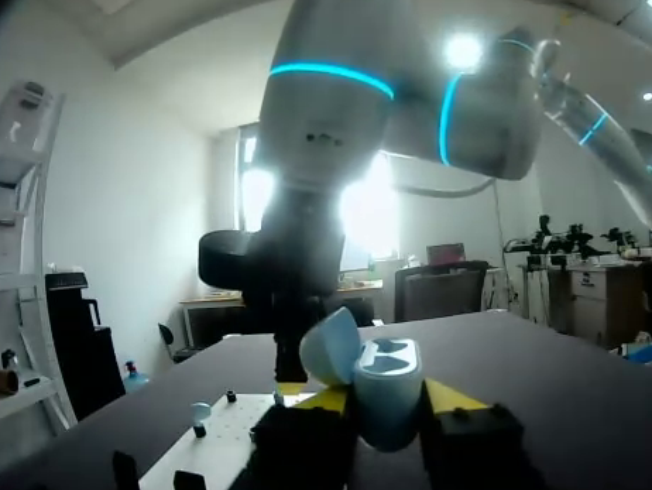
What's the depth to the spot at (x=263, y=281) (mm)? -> 211 mm
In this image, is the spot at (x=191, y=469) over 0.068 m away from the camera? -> Yep
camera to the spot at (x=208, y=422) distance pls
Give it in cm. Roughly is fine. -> 24 cm
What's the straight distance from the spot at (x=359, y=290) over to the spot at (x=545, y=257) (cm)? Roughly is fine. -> 140 cm
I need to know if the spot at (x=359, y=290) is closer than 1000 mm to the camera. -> Nope
